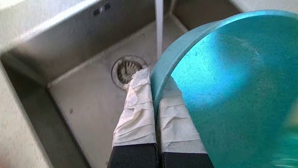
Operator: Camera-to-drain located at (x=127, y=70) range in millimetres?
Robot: About 614 millimetres.
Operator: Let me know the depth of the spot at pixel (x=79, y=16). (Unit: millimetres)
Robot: About 452 millimetres.
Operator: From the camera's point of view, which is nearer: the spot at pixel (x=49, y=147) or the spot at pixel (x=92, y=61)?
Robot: The spot at pixel (x=49, y=147).
